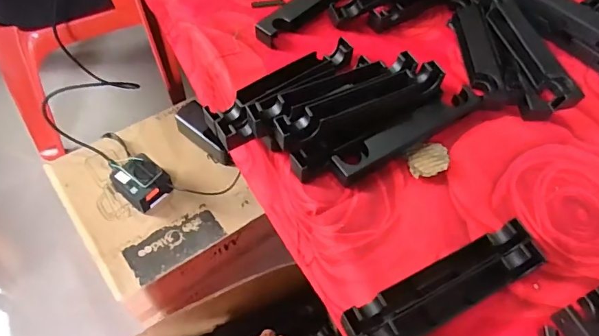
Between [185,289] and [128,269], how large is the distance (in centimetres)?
11.4

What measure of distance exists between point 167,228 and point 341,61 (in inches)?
17.17

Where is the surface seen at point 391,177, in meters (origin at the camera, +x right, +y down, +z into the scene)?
(0.100, 0.011, 0.490)

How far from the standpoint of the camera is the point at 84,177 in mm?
845

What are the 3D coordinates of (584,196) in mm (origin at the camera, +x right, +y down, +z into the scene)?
(310, 31, 482)

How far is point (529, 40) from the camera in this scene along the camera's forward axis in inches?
21.53

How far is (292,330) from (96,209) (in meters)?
0.409

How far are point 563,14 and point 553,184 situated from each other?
0.253 meters

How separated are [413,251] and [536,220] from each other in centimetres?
13.9

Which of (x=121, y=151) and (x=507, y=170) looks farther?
(x=121, y=151)

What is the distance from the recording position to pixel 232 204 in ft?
2.697

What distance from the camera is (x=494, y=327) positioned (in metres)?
0.402

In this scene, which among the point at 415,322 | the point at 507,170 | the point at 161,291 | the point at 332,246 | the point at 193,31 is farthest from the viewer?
the point at 161,291

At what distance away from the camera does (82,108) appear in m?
1.245

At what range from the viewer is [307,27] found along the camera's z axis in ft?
2.004

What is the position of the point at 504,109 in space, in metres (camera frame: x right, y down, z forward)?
(0.248, -0.071, 0.539)

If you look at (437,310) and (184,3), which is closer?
(437,310)

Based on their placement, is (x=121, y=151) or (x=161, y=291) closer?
(x=161, y=291)

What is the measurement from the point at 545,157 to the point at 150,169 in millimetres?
612

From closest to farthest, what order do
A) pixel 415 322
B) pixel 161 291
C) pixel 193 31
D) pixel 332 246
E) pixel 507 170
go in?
1. pixel 415 322
2. pixel 332 246
3. pixel 507 170
4. pixel 193 31
5. pixel 161 291

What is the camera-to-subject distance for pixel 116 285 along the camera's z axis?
734 mm

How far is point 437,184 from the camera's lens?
487 mm

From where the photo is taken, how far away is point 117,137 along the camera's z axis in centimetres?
89.4
